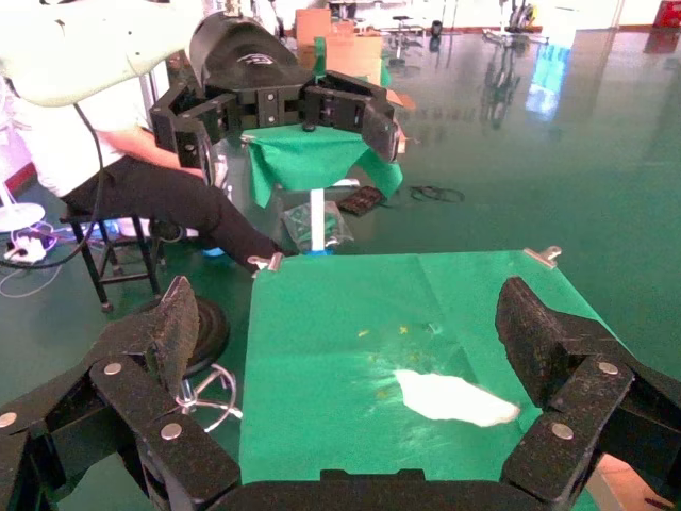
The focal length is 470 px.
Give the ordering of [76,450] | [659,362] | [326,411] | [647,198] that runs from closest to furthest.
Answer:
1. [76,450]
2. [326,411]
3. [659,362]
4. [647,198]

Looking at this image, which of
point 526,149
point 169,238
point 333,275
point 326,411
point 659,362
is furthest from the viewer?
point 526,149

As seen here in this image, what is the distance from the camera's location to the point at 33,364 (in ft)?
5.978

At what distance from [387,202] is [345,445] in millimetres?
2549

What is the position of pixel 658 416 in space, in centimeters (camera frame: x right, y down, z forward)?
(6.4, 3.2, 9.6)

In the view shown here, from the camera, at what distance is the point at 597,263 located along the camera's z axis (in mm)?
2459

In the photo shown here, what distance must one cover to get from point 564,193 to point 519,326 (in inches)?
131.53

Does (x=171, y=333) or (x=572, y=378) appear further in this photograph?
(x=171, y=333)

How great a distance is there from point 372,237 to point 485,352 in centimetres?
194.8

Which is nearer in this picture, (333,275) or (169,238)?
(333,275)

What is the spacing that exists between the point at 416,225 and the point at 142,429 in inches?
109.40

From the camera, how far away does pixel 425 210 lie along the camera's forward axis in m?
2.962

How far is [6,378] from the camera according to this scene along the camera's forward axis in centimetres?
176.1

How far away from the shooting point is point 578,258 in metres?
2.498

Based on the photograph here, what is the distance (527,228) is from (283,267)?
2.197 metres

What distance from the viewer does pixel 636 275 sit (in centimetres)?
237.6

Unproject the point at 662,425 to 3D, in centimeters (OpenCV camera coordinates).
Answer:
(6.3, 3.3, 9.3)

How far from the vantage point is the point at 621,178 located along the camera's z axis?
330.2 cm

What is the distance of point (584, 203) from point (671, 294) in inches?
35.61

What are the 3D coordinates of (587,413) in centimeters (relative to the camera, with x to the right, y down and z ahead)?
(4.5, 2.9, 8.5)

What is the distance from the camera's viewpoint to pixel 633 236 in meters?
2.674

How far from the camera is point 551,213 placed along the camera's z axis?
291.5cm

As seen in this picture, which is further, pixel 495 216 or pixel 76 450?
pixel 495 216
